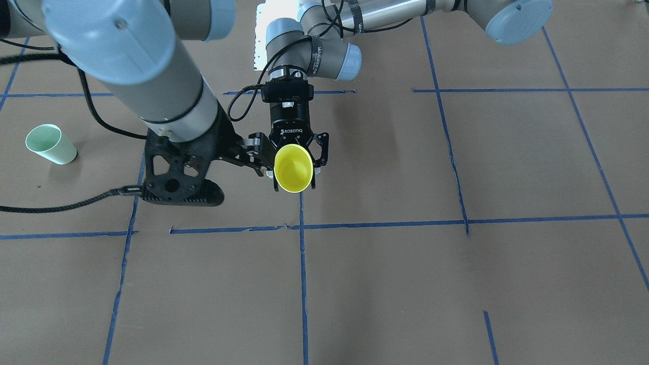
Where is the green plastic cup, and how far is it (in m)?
(47, 140), 0.853 m
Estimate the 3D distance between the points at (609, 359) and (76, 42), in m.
1.04
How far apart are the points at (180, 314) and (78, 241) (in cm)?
29.8
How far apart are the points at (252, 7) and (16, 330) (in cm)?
103.9
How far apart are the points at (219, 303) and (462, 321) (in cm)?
52.6
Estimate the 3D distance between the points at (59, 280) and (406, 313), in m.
0.76
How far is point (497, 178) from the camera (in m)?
0.92
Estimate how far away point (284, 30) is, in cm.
66.1
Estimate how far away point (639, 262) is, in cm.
83.7
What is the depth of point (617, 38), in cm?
114.6
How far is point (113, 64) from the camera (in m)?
0.25
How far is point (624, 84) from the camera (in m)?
1.07
